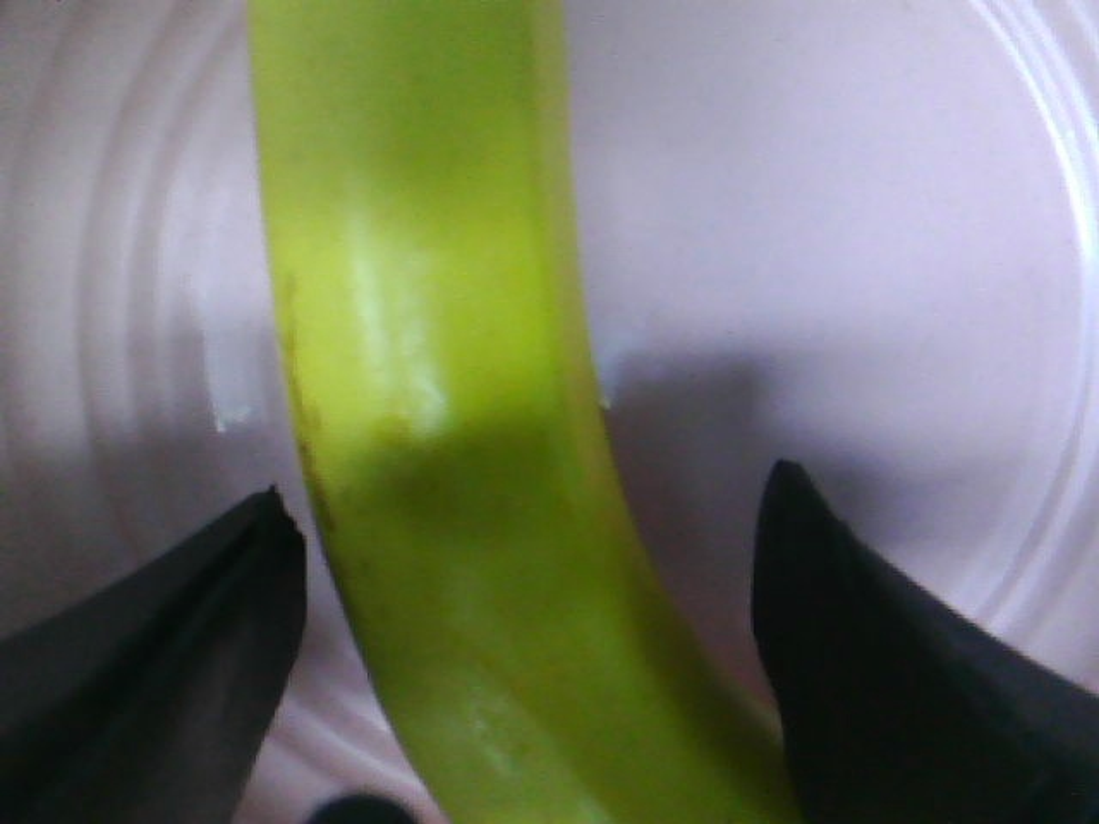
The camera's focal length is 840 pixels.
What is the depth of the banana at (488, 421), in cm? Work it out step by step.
Actual size: about 3.5 cm
Endpoints: (307, 475), (597, 389)
Size in pixels = sqrt((597 - 307)^2 + (475 - 389)^2) = 302 px
Depth = focal length * actual size / size in pixels = 840 * 3.5 / 302 = 9.7 cm
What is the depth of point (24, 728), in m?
0.062
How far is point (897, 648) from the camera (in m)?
0.084
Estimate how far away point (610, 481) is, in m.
0.101
